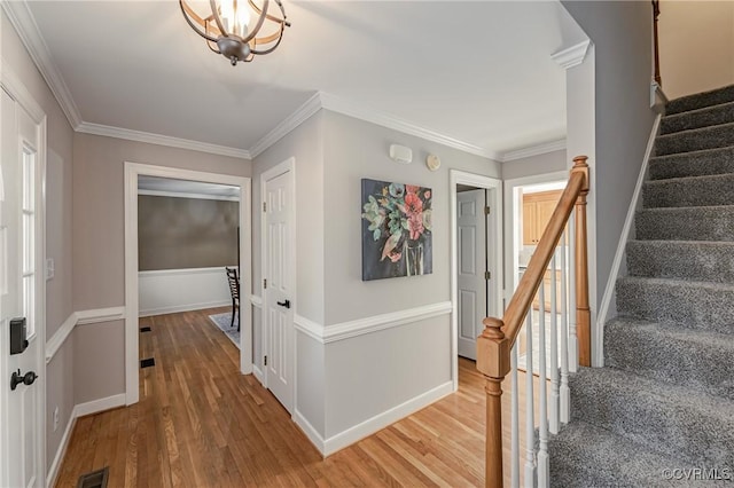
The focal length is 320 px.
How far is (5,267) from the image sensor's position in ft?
4.15

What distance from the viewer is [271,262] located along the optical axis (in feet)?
9.95

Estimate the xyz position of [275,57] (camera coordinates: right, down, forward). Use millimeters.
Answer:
(-489, -999, 1706)

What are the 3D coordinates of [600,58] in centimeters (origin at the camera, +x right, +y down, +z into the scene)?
(116, -92, 158)

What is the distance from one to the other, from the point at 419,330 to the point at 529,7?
7.49ft

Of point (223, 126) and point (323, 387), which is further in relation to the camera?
point (223, 126)

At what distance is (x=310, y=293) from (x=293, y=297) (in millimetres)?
292

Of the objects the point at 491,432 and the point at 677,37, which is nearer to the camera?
the point at 491,432

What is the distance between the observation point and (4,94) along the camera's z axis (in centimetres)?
126

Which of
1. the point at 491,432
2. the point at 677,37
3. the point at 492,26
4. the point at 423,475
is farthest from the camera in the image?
the point at 677,37

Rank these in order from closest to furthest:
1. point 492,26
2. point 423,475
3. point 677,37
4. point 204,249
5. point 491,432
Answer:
point 491,432 → point 492,26 → point 423,475 → point 677,37 → point 204,249

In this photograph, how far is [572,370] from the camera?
1.48m

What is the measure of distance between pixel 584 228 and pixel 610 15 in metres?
1.22

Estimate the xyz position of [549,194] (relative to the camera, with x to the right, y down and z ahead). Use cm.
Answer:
(319, -87, 554)

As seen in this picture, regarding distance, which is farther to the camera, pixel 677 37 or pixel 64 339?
pixel 677 37

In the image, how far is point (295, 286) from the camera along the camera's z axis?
254cm

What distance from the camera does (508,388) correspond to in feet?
10.3

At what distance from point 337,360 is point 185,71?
2.04 metres

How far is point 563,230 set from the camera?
54.2 inches

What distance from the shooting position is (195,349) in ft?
13.7

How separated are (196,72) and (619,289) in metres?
2.61

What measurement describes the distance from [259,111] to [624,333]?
2622 millimetres

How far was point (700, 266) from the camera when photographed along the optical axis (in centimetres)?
158
